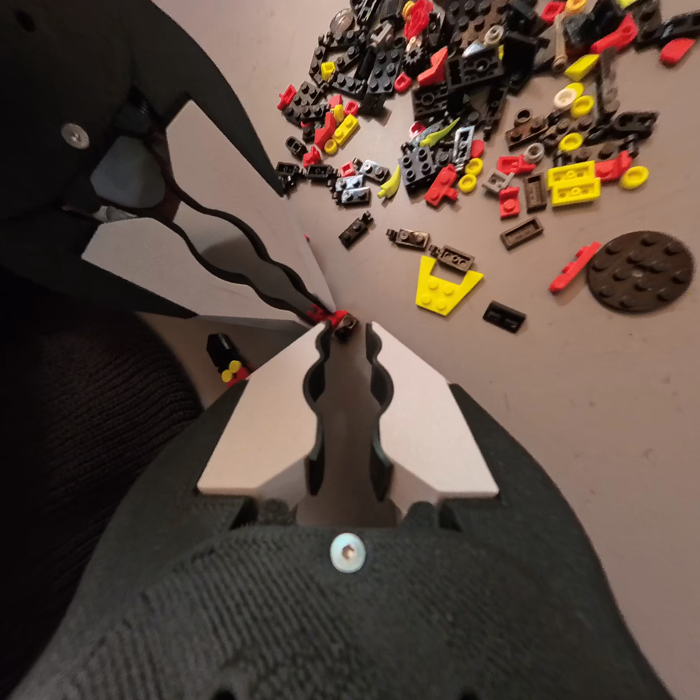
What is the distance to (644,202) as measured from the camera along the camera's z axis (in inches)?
4.74

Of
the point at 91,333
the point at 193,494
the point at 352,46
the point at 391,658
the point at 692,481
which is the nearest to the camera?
the point at 391,658

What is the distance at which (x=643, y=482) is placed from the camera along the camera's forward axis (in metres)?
0.113

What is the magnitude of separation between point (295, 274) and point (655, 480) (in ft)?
0.551

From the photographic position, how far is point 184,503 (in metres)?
0.061

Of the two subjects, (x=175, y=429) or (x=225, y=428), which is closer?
(x=225, y=428)

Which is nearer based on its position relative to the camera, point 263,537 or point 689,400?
point 263,537

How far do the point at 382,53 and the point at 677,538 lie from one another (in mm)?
266

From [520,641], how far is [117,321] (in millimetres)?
268

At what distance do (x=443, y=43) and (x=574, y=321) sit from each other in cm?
15.9

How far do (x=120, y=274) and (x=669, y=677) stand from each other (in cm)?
24.5

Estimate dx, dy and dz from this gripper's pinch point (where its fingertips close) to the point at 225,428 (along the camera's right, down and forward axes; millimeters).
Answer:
(-33, 35, -75)

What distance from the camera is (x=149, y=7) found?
0.084 metres

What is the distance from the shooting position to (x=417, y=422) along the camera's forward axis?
79 millimetres

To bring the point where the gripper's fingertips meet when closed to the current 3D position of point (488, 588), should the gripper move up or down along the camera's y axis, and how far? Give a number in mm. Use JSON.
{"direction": "down", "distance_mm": 52}

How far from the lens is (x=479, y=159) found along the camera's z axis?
5.65 inches

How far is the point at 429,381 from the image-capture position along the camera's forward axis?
94 mm

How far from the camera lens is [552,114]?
0.131 meters

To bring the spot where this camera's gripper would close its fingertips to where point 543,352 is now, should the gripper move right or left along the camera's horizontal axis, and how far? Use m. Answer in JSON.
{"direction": "right", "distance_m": 0.086}

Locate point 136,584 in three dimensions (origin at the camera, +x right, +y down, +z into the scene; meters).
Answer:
(-0.036, 0.039, 0.049)

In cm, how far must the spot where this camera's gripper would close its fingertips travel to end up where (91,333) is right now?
19.5

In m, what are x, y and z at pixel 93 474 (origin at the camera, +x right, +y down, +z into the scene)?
(-0.143, 0.069, 0.164)

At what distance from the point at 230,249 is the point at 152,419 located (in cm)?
12.3

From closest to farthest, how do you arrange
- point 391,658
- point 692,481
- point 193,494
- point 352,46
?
1. point 391,658
2. point 193,494
3. point 692,481
4. point 352,46

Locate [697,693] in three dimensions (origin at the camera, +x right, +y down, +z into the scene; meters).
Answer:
(0.122, 0.121, 0.103)

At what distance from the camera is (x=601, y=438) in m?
0.119

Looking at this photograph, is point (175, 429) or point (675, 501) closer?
point (675, 501)
